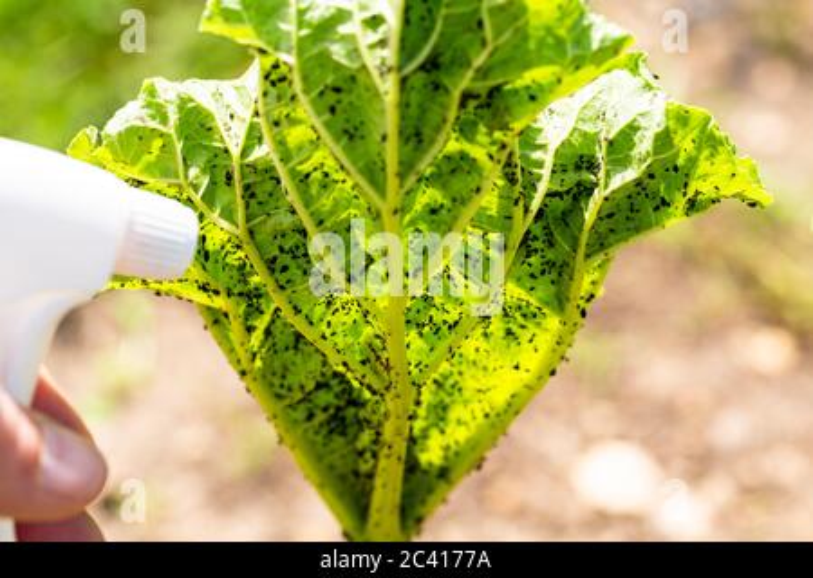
Depth of the spray nozzle from the viewer?

19.4 inches

the camera and point (165, 172) less than 30 inches apart? Yes or no?

yes

In this photo, does point (208, 212) lie less than 30 inches from the point the shot was taken from? Yes or no?

yes

Depth estimate for point (550, 326), please.

22.3 inches

Compute the depth of point (304, 282) in camera coordinates.

21.1 inches

